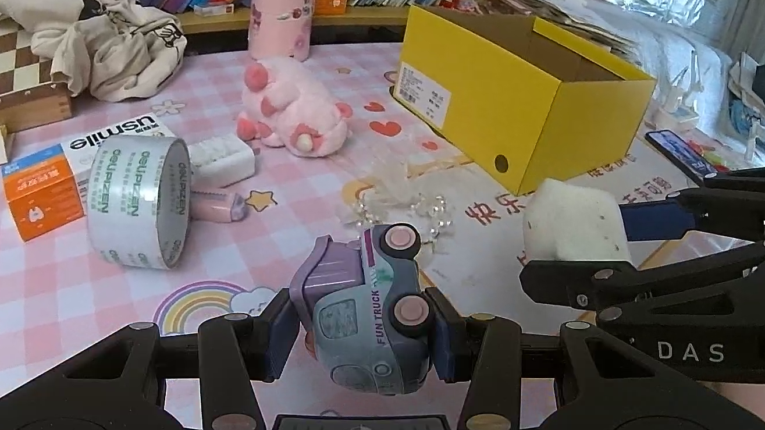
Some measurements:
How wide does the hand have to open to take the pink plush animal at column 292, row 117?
about 98 mm

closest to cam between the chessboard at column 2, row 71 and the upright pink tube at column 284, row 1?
the chessboard

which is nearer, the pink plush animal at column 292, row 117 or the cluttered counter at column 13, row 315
the cluttered counter

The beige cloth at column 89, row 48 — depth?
about 381 mm

